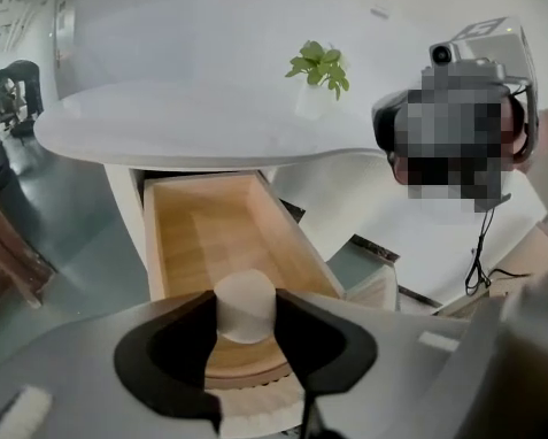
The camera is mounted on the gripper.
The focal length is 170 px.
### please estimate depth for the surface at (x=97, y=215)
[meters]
The surface at (x=97, y=215) sits about 0.821 m away.

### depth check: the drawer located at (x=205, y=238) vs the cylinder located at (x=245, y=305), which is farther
The drawer is more distant.

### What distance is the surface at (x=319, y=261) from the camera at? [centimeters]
24.3 cm.

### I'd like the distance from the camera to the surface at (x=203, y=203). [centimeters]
The camera is 32.8 cm from the surface at (x=203, y=203).

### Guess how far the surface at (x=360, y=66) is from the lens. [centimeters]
Around 64.2 cm.

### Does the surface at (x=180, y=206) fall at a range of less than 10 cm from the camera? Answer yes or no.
No

